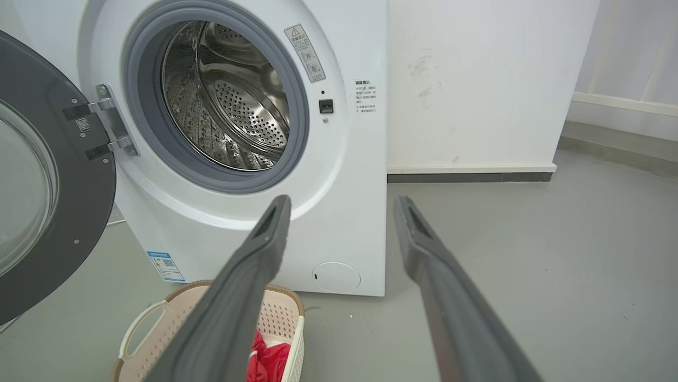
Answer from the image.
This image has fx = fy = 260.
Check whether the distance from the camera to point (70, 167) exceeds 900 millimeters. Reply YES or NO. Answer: NO.
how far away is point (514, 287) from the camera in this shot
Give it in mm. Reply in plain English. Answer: Point (514, 287) has a depth from the camera of 660 millimeters.
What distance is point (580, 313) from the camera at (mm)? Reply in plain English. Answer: The camera is separated from point (580, 313) by 580 millimeters.
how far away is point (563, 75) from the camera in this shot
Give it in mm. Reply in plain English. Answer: The picture puts point (563, 75) at a depth of 858 millimeters.
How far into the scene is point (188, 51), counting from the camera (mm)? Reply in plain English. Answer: The camera's distance to point (188, 51) comes out to 742 millimeters.
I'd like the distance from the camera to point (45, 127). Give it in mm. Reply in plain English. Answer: From where the picture was taken, point (45, 127) is about 390 millimeters away.
